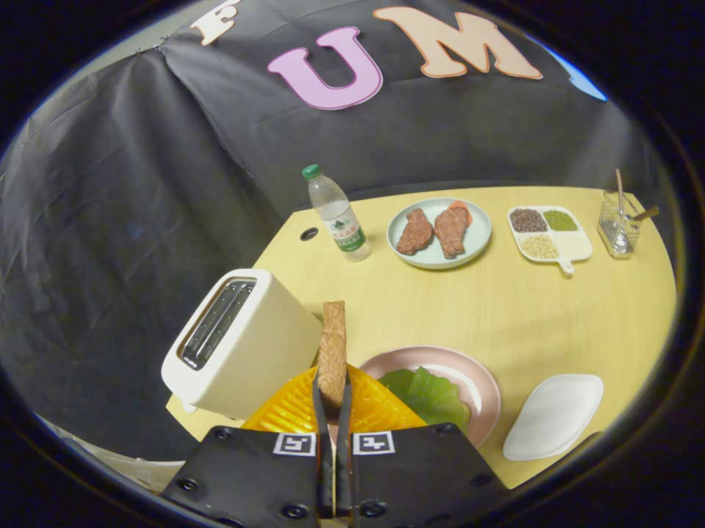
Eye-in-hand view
whether point (x=446, y=175) is farther from the viewer than point (x=333, y=293)
Yes or no?
yes
Depth difference? point (x=286, y=348) vs. point (x=460, y=369). [millimetres]
45 mm
Given point (x=352, y=272) and point (x=506, y=371), return the one closer to the camera.
point (x=506, y=371)
What is the Euclidean distance between point (x=286, y=348) and point (x=446, y=175) (millimetres)?
638 mm
Give the 3D distance separating point (x=352, y=272) and point (x=460, y=369). [millimetres]
299 mm
how far is it point (x=471, y=391) to point (x=333, y=293)
[millimetres]
318 mm
